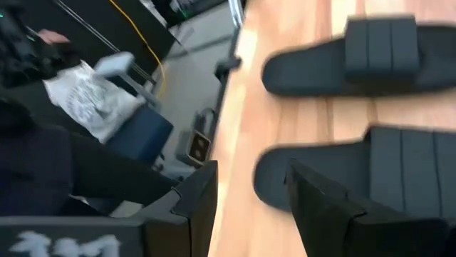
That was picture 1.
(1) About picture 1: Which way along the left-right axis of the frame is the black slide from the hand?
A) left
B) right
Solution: B
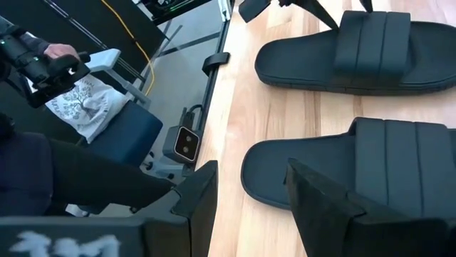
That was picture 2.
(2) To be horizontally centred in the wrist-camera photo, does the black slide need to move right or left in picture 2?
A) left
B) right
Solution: A
